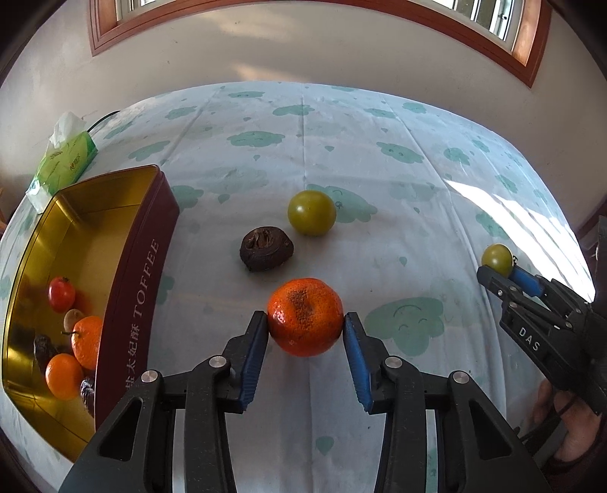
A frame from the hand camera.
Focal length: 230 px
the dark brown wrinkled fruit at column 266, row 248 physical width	36 millimeters
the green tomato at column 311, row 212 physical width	37 millimeters
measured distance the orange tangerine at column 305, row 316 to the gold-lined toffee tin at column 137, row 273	113 millimeters
